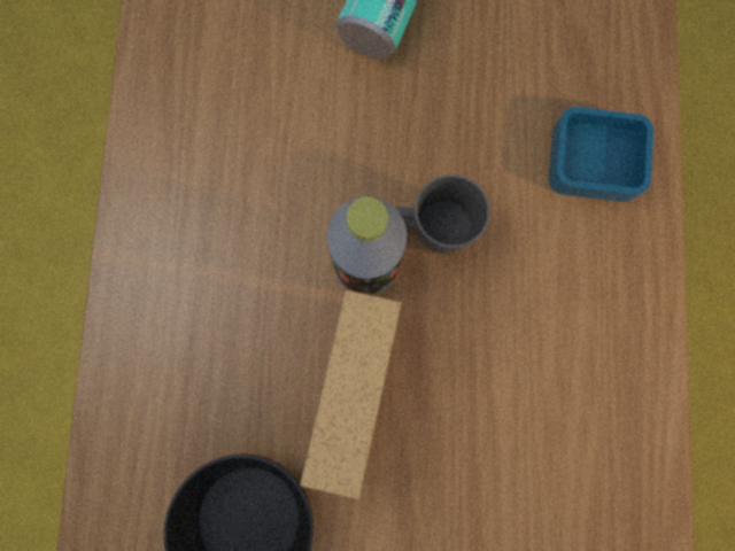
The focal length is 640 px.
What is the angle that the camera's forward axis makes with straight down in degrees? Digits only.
9
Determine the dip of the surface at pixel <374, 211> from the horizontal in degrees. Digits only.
0
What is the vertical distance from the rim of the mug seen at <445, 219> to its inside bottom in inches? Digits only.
2.4
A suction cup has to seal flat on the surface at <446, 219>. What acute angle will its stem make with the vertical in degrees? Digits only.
0
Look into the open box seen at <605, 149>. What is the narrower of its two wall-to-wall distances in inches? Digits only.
2.8
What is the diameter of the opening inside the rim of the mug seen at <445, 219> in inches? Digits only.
2.6
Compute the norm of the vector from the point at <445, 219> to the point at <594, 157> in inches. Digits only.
6.7
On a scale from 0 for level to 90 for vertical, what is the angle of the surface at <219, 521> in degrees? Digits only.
0
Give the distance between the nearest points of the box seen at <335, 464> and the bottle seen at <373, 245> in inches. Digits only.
0.4
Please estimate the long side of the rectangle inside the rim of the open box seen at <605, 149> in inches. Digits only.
3.2
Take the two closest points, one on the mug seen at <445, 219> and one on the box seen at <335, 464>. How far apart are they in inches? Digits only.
2.7
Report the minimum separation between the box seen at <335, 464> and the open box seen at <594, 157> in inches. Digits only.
8.3
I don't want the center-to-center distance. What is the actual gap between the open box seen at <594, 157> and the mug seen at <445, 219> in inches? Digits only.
3.5
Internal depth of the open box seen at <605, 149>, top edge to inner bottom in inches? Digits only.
0.9
